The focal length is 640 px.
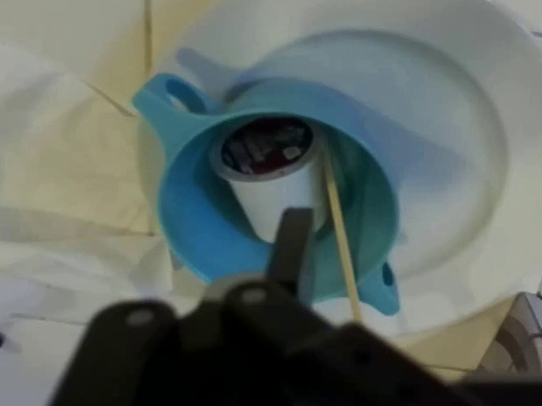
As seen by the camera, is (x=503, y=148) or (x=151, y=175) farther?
(x=151, y=175)

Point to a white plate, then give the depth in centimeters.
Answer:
[530, 185], 29.9 centimeters

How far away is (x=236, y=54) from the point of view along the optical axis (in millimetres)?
284

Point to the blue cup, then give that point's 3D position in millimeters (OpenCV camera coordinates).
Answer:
[184, 214], at (-36, 5, 283)

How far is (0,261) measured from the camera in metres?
0.335

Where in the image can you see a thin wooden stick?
(341, 228)

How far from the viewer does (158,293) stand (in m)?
0.354

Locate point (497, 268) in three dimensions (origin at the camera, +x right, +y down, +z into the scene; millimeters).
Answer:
(121, 35, 332)

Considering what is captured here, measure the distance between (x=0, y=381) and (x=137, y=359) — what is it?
396 mm

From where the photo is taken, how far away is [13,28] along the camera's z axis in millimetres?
314

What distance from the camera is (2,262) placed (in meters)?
0.335

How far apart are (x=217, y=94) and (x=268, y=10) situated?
0.047 m

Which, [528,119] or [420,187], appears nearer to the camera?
[528,119]

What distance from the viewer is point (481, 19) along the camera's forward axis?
25.5 centimetres

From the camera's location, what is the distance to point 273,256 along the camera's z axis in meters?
0.133

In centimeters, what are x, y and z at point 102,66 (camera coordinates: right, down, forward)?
(-7.9, -6.5, 31.8)

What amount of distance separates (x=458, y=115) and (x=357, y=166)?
55mm

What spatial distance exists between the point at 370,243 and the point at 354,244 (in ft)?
0.036

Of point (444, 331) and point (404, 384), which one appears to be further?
point (444, 331)

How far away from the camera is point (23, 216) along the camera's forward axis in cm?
36.2
